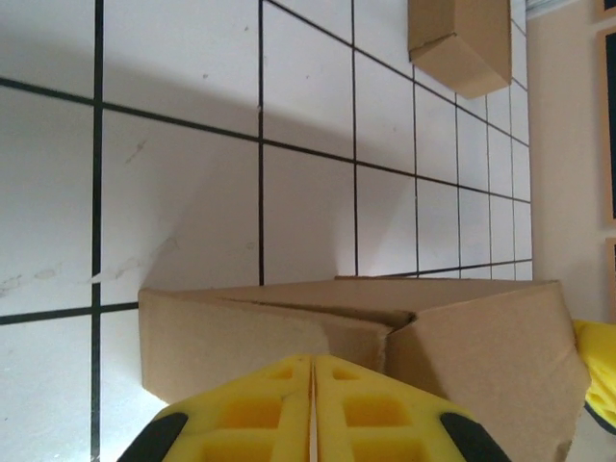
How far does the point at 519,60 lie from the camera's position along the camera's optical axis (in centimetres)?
64.6

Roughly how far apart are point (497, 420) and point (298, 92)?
0.238m

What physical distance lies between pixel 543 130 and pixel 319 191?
1.960ft

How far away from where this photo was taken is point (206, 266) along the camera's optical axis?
224mm

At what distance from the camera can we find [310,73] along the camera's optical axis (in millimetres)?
289

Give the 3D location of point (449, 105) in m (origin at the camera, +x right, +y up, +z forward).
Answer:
(0.170, 0.152, 0.452)

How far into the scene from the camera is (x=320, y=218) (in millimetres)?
292

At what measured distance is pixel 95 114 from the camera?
7.24 inches

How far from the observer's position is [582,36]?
0.653 metres

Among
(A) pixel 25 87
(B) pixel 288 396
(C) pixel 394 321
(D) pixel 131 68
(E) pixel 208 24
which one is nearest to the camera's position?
(B) pixel 288 396

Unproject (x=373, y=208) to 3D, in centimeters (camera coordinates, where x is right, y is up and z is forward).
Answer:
(6.0, 2.2, 34.1)

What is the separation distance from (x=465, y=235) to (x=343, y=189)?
0.236 metres

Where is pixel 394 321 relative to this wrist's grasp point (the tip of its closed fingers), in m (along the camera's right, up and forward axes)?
(0.022, 0.011, 0.006)

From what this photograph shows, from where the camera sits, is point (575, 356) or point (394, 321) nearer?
point (394, 321)

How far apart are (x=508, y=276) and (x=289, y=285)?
46.4 cm

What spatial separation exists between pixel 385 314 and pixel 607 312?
0.710 metres

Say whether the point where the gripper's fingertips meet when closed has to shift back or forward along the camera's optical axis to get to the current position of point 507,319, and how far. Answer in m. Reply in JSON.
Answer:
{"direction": "forward", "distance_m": 0.041}

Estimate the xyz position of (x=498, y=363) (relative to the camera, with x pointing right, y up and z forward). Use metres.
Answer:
(0.063, -0.043, 0.124)

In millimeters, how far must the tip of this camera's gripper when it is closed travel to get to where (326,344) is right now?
9

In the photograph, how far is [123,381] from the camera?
189 mm

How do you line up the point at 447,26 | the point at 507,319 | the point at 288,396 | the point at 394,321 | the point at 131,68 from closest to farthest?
the point at 288,396
the point at 394,321
the point at 507,319
the point at 131,68
the point at 447,26

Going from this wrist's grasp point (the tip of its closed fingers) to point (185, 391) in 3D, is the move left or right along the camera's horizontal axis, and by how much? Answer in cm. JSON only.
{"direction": "left", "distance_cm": 5.2}

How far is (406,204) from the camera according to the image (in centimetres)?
37.8

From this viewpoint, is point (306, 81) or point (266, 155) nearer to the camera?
point (266, 155)

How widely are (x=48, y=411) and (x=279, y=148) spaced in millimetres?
195

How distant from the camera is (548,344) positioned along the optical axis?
160mm
